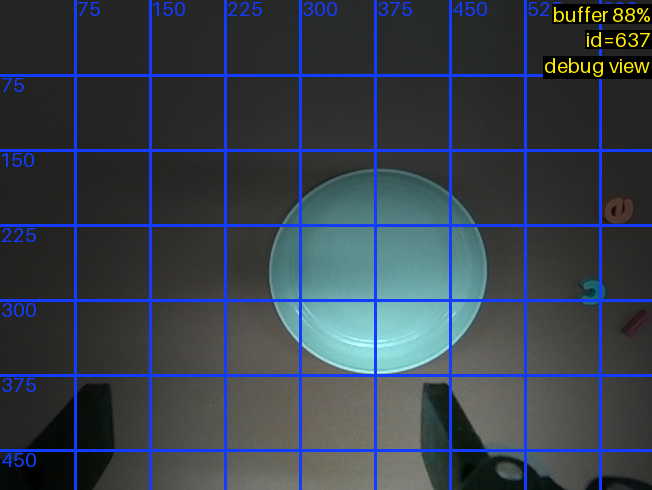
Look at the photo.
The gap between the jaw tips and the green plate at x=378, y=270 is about 13.5 inches.
